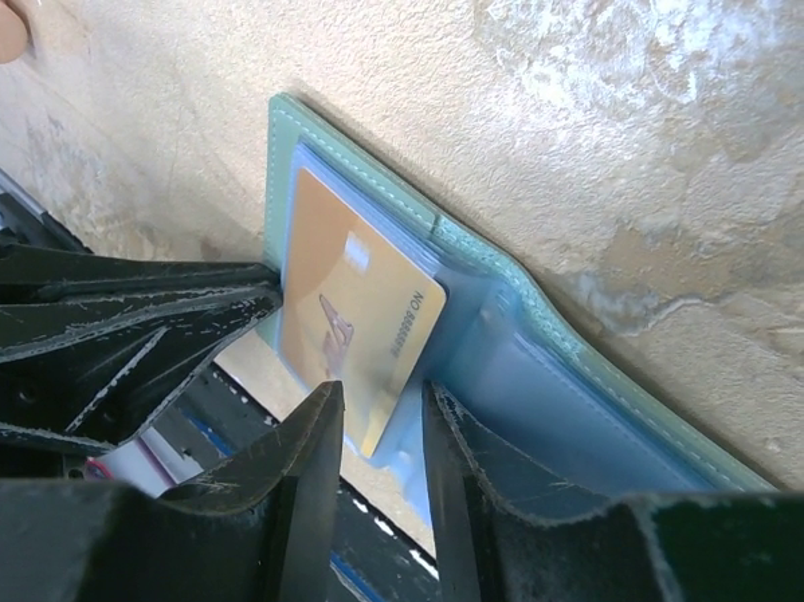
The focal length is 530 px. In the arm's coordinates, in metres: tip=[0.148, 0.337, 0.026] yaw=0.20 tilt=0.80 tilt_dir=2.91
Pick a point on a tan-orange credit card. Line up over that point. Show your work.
Tan-orange credit card: at (361, 309)
Where the gripper would land: (389, 387)
Error right in the picture ≈ -0.010 m
Error up in the picture ≈ 0.022 m
Picture right, in the arm's axes = (cos(yaw), sin(yaw)) = (cos(0.20), sin(0.20)) = (0.980, 0.199)
Picture up, in the arm's axes = (-sin(yaw), cos(yaw)) = (-0.199, 0.980)
Move = error right × picture right + error up × picture up = -0.010 × (0.980, 0.199) + 0.022 × (-0.199, 0.980) = (-0.014, 0.020) m
New position = tip + move = (0.148, 0.337) + (-0.014, 0.020) = (0.134, 0.357) m
Distance to move = √((-0.014)² + 0.020²) = 0.024 m
Already lined up (within 0.02 m)? 0.024 ≥ 0.02, so no
